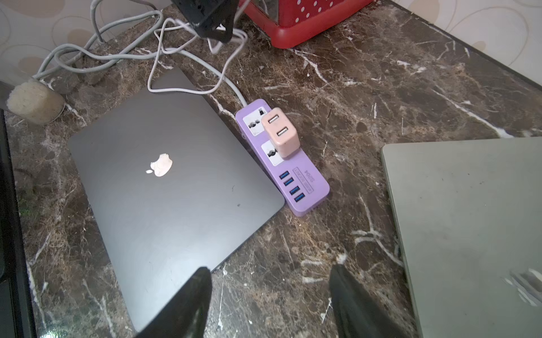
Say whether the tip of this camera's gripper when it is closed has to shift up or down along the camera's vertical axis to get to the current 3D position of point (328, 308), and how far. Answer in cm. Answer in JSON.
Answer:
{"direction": "down", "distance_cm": 9.2}

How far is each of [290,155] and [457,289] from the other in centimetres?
21.0

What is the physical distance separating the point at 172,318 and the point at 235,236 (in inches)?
6.61

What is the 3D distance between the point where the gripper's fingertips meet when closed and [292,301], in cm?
14.7

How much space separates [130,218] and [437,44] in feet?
1.74

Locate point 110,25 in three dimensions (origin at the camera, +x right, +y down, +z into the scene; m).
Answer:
(-0.364, -0.302, 0.431)

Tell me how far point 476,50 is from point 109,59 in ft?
2.16

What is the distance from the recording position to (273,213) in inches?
9.20

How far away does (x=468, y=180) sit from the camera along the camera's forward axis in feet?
0.73

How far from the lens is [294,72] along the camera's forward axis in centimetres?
32.4

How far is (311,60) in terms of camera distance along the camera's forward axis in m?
0.33

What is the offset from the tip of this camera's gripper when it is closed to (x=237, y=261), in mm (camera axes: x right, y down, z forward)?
(-40, 56, 135)

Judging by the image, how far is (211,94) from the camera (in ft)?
1.07

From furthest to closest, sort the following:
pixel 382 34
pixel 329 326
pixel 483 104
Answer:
pixel 382 34, pixel 483 104, pixel 329 326

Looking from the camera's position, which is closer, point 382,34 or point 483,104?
point 483,104

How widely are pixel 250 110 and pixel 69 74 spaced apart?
412 mm

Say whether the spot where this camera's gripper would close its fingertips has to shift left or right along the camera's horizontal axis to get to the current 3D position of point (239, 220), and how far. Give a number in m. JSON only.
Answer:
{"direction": "left", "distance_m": 0.038}

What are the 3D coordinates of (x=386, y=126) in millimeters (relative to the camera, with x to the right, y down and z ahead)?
(166, -55, 272)

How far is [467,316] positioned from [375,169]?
157 millimetres

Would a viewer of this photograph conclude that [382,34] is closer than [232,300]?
No

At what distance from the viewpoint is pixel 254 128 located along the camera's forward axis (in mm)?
257

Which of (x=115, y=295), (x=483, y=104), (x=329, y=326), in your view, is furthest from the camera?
(x=483, y=104)

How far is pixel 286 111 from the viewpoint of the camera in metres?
0.30

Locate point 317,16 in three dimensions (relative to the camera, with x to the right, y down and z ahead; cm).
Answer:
(7.8, -23.3, 31.3)

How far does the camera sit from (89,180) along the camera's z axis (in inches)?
10.89

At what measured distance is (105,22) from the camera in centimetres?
44.2
